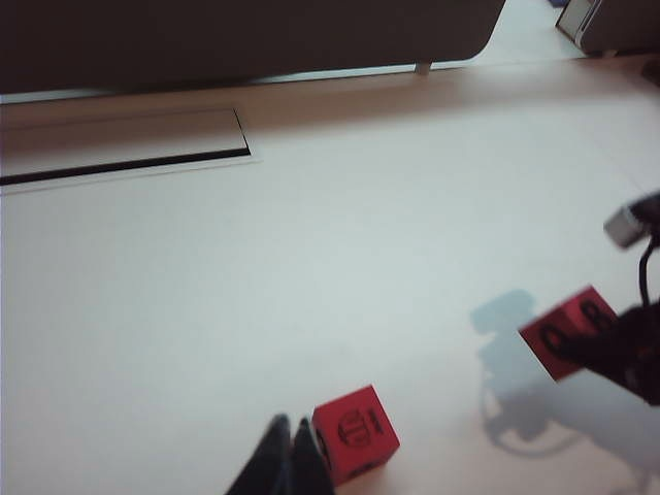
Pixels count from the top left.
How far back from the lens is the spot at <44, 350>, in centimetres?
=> 41.1 cm
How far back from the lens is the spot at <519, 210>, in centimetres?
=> 60.7 cm
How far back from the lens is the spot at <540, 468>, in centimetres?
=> 41.0 cm
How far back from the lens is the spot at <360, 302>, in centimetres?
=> 48.7 cm
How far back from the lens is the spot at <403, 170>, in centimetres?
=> 62.2 cm
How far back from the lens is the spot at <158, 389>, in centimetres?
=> 40.4 cm
